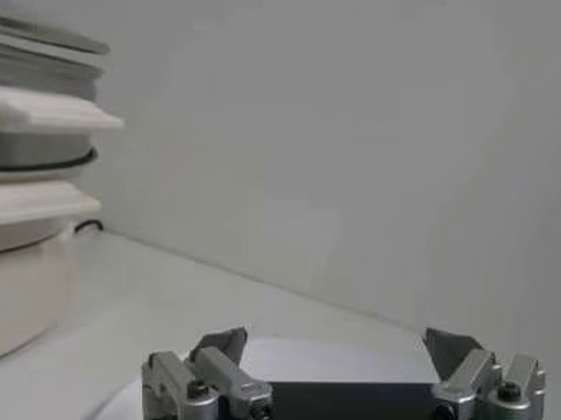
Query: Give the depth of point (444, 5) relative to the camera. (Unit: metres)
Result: Depth: 0.499 m.
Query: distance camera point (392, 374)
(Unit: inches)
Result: The camera is 16.2 in from point (392, 374).
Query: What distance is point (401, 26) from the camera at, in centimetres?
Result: 51.8 cm or so.
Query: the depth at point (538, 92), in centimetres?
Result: The camera is 47.9 cm from point (538, 92).
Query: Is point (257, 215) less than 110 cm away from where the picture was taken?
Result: yes
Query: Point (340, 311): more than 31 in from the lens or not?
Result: no
